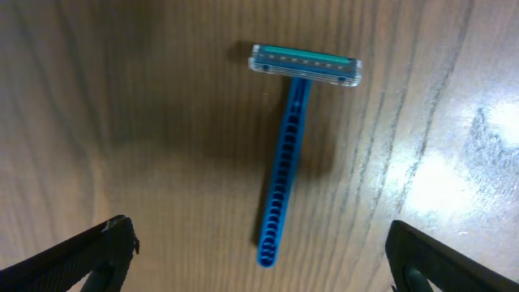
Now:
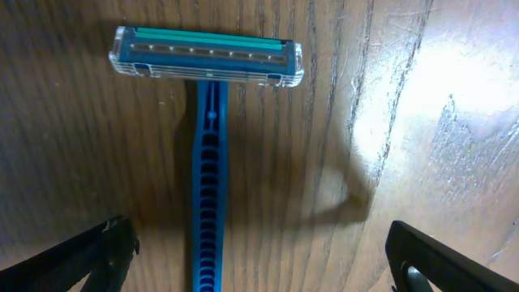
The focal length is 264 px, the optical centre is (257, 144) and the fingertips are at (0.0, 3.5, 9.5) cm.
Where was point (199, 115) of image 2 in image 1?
[288, 102]
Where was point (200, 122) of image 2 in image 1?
[289, 107]
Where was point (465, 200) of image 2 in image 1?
[496, 203]
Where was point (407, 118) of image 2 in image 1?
[441, 124]
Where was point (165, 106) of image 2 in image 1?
[266, 96]
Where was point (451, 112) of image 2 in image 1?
[480, 123]
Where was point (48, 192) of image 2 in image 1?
[183, 145]
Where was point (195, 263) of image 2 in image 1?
[268, 204]
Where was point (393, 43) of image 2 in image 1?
[431, 67]
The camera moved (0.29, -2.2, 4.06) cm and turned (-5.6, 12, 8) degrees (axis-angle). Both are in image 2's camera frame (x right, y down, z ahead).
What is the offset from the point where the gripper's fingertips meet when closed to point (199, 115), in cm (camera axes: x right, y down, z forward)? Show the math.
Match in image 1: (288, 102)
Lens distortion: small
Without the rotation = (288, 102) rotated by (5.6, -12, -8) degrees = (225, 75)
Parallax in y = 75 - 115 = -40 px
Pixels from centre = 75 - 144 = -69 px
Depth = (focal length * move down - pixels from centre * move ahead) / parallax = (264 * (-2.2) - (-69) * 4.06) / (-40) = (-580.8 - (-280.14)) / (-40) = -300.66 / (-40) = 7.5 cm
Right of the camera = (x - centre x) * depth / focal length = (199 - 257) * 7.5 / 264 = -1.6 cm
Down from the camera = (y - centre y) * depth / focal length = (115 - 144) * 7.5 / 264 = -0.8 cm
From the fingertips = (right, down, depth) - fingertips = (-1.6, -0.8, 7.5) - (0.0, 3.5, 9.5) = (-1.6, -4.3, -2.0) cm
Between the fingers? no
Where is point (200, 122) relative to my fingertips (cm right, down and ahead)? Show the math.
Match in image 1: (289, 107)
Lens distortion: small
Without the rotation = (289, 107) rotated by (5.6, -12, -8) degrees = (226, 80)
Parallax in y = 80 - 122 = -42 px
Pixels from centre = 80 - 144 = -64 px
Depth = (focal length * move down - pixels from centre * move ahead) / parallax = (264 * (-2.2) - (-64) * 4.06) / (-42) = (-580.8 - (-259.84)) / (-42) = -320.96 / (-42) = 7.6 cm
Right of the camera = (x - centre x) * depth / focal length = (200 - 257) * 7.6 / 264 = -1.6 cm
Down from the camera = (y - centre y) * depth / focal length = (122 - 144) * 7.6 / 264 = -0.6 cm
From the fingertips = (right, down, depth) - fingertips = (-1.6, -0.6, 7.6) - (0.0, 3.5, 9.5) = (-1.6, -4.1, -1.9) cm
Between the fingers? no
